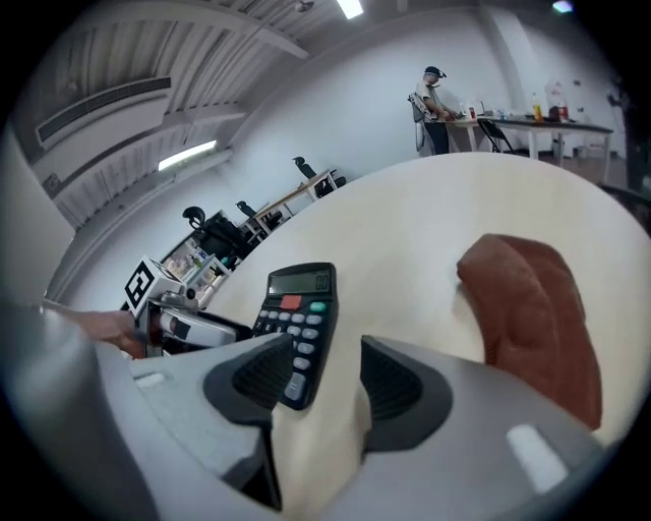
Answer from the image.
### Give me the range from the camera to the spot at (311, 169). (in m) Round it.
2.66 m

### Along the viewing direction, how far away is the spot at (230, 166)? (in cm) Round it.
349 cm

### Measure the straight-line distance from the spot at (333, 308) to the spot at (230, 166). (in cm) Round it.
505 cm

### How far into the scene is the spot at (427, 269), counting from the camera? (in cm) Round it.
16 cm

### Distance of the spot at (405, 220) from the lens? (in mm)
246 mm

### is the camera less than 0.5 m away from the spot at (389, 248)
yes

